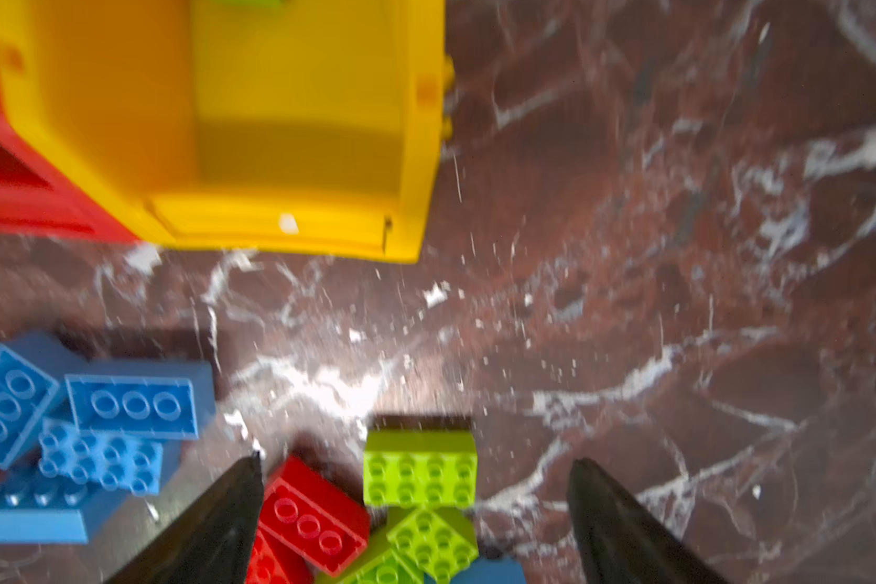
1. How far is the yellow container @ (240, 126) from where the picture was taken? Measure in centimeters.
Its depth is about 16.7 centimeters.
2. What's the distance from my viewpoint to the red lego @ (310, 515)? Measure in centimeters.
20.8 centimeters, roughly.
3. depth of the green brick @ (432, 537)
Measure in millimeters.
The camera is 214 millimeters from the green brick @ (432, 537).
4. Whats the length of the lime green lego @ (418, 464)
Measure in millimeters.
Probably 63 millimeters.
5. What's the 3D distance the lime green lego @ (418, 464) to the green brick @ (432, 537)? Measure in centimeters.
That's roughly 5.0 centimeters.
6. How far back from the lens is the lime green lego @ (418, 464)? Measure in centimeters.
Looks like 20.2 centimeters.
